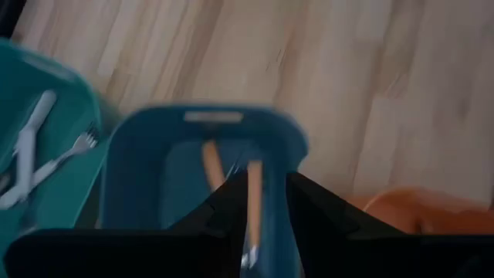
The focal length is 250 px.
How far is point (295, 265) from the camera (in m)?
0.259
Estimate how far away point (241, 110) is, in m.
0.240
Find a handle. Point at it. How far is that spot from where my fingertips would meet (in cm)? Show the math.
Where the fingertips would meet: at (271, 185), depth ≈ 11.0 cm
Handle: at (49, 96), depth ≈ 33.3 cm
Forward = object depth − fingertip depth = 33.3 − 11.0 = 22.3 cm
Right of the fingertips ≈ -27.9 cm
Down from the fingertips ≈ -7.9 cm
Distance = √(forward² + right² + down²) = √(22.3² + (-27.9)² + (-7.9)²) = 36.6 cm
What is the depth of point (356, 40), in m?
0.372
